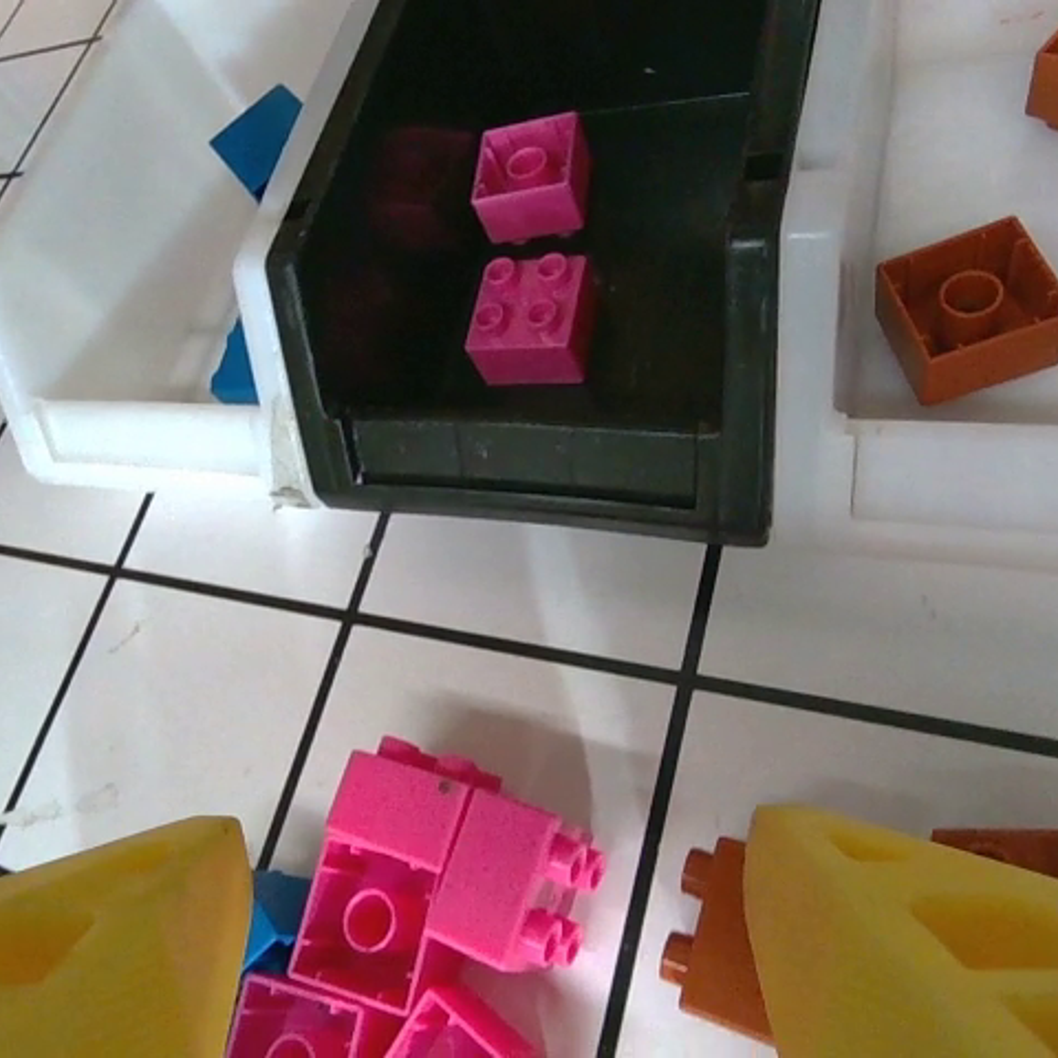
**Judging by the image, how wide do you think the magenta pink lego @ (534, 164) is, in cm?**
3.7

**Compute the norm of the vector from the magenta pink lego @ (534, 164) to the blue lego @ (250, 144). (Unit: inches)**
3.6

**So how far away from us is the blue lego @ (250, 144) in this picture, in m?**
0.278

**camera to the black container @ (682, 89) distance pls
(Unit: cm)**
28.4

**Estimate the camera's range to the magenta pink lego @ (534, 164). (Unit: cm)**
27.7

